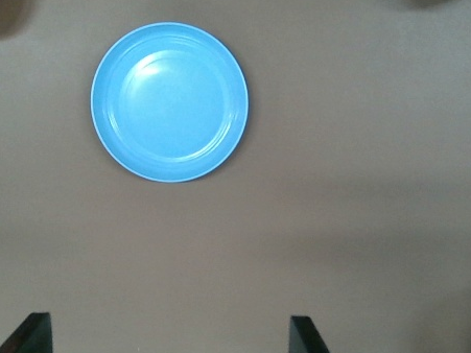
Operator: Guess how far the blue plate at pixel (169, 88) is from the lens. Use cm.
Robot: 52.4
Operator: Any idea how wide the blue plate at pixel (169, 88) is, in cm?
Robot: 20.0
